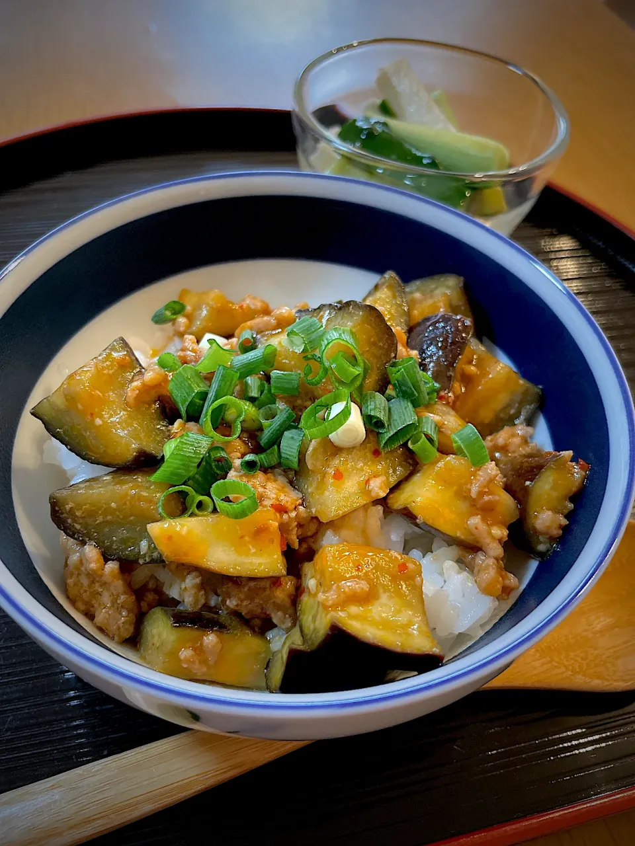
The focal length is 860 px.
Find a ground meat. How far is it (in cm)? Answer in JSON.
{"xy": [99, 589], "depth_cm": 18.4}
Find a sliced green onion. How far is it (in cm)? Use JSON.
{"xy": [217, 392], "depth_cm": 20.6}
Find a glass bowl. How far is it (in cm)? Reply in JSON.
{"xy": [471, 106], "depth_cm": 35.4}
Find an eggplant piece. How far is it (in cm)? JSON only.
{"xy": [354, 622], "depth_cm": 16.5}
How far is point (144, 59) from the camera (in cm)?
42.6
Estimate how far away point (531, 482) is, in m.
0.201
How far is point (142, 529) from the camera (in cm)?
18.6
